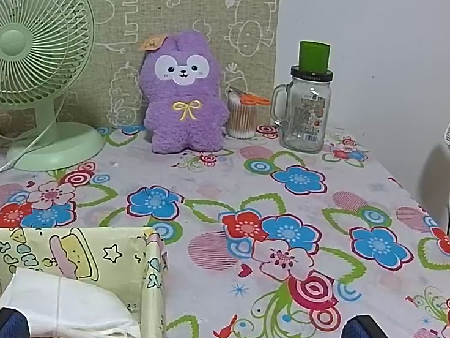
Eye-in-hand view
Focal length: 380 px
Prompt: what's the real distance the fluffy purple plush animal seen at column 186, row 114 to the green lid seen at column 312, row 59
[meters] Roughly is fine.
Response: About 0.23 meters

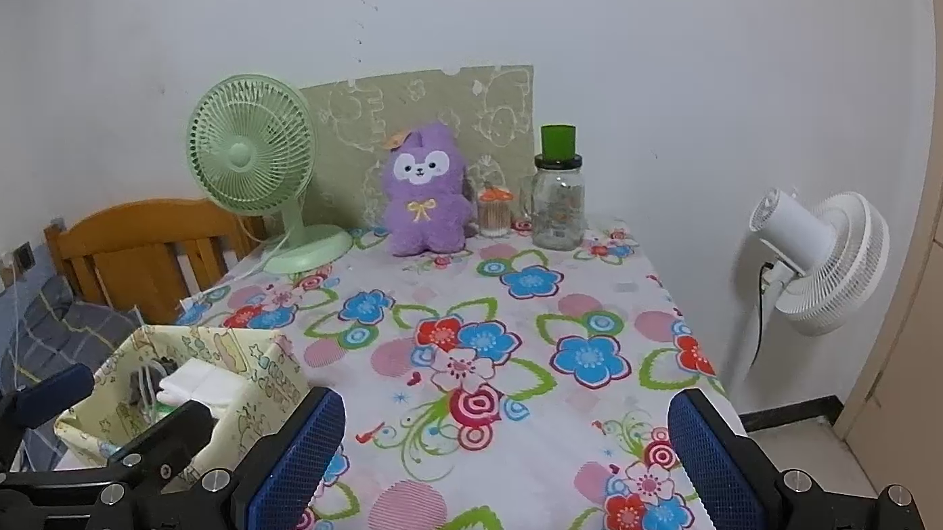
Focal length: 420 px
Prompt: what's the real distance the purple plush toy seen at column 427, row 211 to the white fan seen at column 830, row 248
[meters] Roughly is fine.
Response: About 0.71 meters

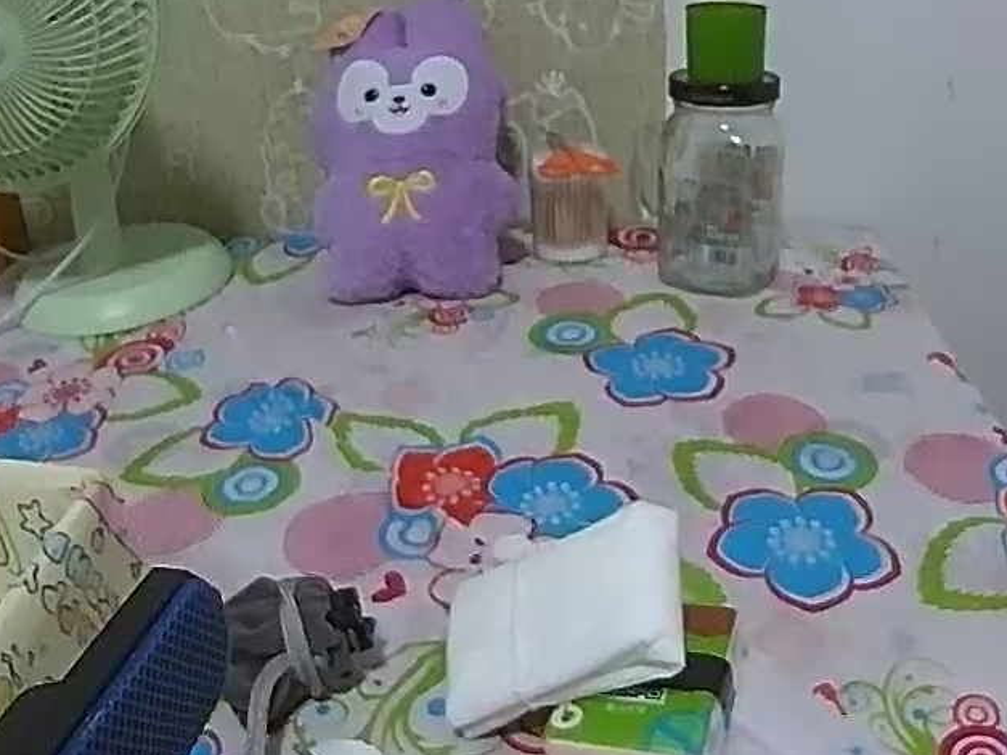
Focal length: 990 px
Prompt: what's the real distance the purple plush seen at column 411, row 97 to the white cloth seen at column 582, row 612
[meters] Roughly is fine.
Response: About 0.44 meters

